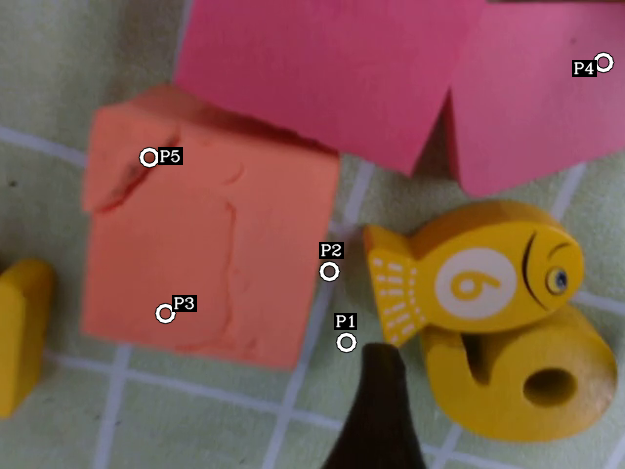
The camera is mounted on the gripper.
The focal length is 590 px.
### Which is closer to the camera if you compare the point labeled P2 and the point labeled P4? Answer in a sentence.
Measured from the camera, the closer of the point labeled P2 and the point labeled P4 is the point labeled P4.

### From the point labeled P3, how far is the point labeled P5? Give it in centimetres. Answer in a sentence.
The distance of the point labeled P3 from the point labeled P5 is about 2.3 cm.

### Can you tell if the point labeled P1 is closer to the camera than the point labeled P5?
no

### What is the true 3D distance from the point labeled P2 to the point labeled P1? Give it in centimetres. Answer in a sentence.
Taking depth into account, the point labeled P2 and the point labeled P1 are 1.7 cm apart.

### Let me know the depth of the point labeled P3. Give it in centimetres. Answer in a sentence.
By my estimate, the point labeled P3 is 8.6 cm from the camera.

